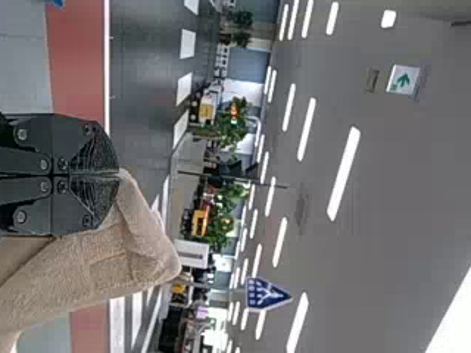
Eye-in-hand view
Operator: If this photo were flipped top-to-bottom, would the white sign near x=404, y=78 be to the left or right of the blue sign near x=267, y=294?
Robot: Right
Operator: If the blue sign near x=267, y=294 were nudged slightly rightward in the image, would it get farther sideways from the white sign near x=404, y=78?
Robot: No
